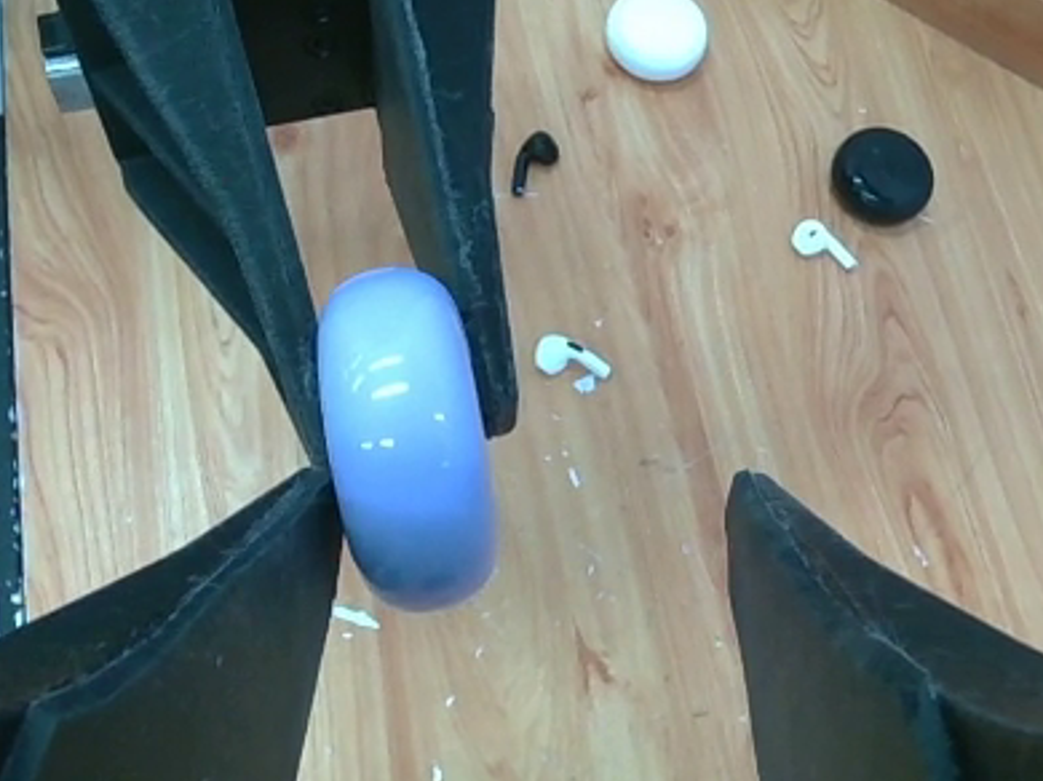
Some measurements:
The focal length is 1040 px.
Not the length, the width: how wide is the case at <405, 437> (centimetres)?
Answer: From the image, the width of the case at <405, 437> is estimated at 2.1 cm.
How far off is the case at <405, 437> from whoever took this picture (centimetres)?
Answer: Seen from the camera, the case at <405, 437> lies at a depth of 13.1 cm.
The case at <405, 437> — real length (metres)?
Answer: The maximum extent of the case at <405, 437> is roughly 0.047 m.
